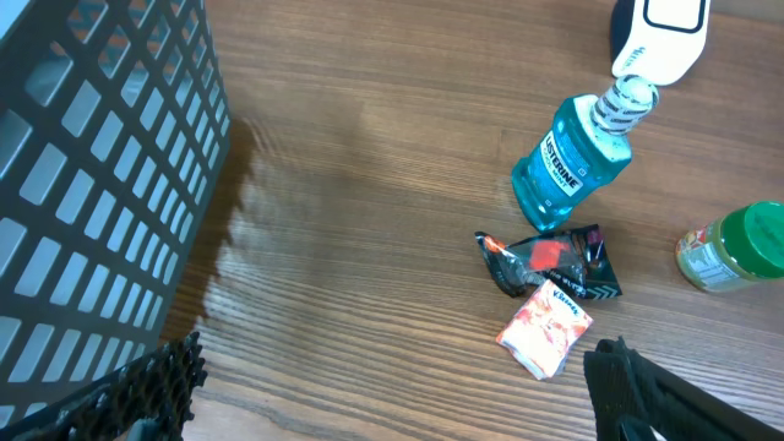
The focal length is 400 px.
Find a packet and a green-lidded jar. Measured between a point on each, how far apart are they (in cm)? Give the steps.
Packet: pixel (551, 322), depth ≈ 34.7 cm
Green-lidded jar: pixel (728, 251), depth ≈ 35.4 cm
Offset across the image ≈ 17.4 cm
Depth offset = 35.4 − 34.7 = 0.7 cm
Distance = √(offset across the image² + depth offset²) = √(17.4² + 0.7²) = 17.4 cm
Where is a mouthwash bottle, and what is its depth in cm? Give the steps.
Location: (581, 154)
Edge pixels: (554, 120), (616, 175)
Size in pixels = √((616 − 554)² + (175 − 120)²) = 83 px
Actual size ≈ 6.6 cm
Distance = focal length × actual size ÷ size in pixels = 400 × 6.6 ÷ 83 = 31.8 cm
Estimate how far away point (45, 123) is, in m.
0.169
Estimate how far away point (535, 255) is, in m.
0.376
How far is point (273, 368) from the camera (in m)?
0.346
